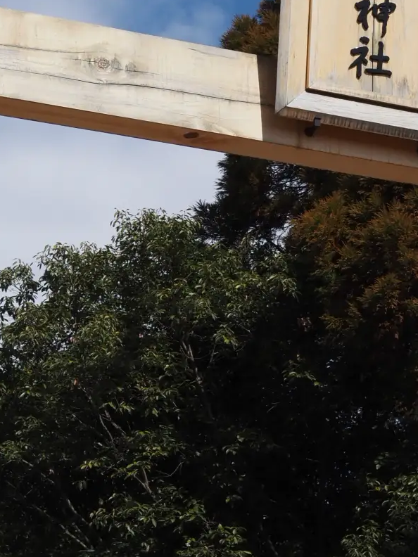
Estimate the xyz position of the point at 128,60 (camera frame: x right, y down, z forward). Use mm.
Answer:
(-261, -711, 4641)

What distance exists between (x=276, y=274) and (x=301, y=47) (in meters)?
10.6

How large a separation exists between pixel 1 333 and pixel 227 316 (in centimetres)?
286

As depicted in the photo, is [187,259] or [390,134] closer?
[390,134]

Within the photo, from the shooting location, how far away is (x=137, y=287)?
1600 centimetres

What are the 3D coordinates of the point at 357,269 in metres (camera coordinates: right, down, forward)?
(1.53, -0.09, 14.51)

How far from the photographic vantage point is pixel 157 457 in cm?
1504

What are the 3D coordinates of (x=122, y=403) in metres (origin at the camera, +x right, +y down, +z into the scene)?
(-0.93, 1.35, 15.25)

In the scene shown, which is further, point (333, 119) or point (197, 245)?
point (197, 245)

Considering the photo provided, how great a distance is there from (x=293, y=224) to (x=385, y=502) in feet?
12.4

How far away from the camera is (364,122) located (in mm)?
4724

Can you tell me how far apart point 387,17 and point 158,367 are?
1069cm

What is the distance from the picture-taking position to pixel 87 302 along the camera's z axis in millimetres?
16178

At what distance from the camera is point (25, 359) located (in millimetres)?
16563

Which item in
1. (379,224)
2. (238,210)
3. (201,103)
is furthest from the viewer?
(238,210)

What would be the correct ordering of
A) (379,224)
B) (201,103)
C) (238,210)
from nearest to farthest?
1. (201,103)
2. (379,224)
3. (238,210)

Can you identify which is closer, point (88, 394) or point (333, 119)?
point (333, 119)

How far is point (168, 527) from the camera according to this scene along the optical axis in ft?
48.1

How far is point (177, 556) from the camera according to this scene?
14.4 m

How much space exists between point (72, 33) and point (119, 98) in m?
0.26

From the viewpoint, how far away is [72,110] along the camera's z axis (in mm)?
4576

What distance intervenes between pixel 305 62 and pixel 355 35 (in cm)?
26

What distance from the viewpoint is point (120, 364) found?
50.3 feet
